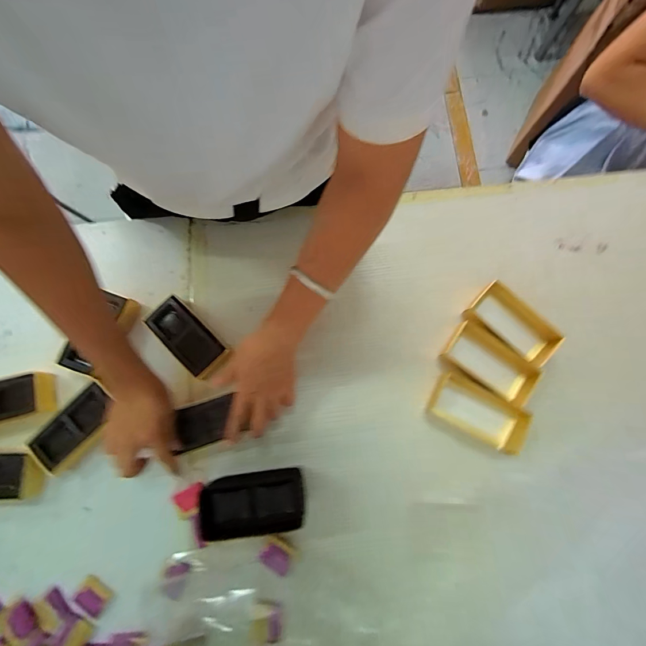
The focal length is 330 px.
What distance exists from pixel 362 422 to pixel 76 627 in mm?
422

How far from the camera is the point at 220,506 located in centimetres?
37.3

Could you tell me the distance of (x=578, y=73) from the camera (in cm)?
94.8

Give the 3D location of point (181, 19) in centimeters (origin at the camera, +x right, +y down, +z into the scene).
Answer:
(-7.6, -16.3, 17.5)

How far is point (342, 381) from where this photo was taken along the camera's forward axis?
450mm

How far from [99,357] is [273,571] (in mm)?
325

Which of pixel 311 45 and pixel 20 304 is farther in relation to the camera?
pixel 20 304

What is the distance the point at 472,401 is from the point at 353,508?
8.09 inches

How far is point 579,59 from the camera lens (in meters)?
0.976

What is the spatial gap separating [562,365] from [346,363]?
31.1 centimetres

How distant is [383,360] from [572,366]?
0.273m

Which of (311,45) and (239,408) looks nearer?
(311,45)

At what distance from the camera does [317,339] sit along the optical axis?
458 millimetres

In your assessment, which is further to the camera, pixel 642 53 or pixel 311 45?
pixel 642 53

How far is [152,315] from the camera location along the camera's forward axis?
0.443 meters

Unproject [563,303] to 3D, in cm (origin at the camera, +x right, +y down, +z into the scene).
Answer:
(35.9, -3.0, 48.6)

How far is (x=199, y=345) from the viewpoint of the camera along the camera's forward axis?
0.425 metres

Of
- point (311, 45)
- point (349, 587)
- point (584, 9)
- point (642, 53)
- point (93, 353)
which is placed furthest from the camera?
point (584, 9)

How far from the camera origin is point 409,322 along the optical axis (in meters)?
0.469

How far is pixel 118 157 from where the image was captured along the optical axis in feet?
0.866

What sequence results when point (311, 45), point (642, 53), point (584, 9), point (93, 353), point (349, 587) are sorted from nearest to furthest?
point (311, 45) < point (93, 353) < point (349, 587) < point (642, 53) < point (584, 9)

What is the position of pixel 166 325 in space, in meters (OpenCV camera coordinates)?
(-0.210, 0.003, 0.438)

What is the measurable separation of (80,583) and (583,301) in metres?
0.773
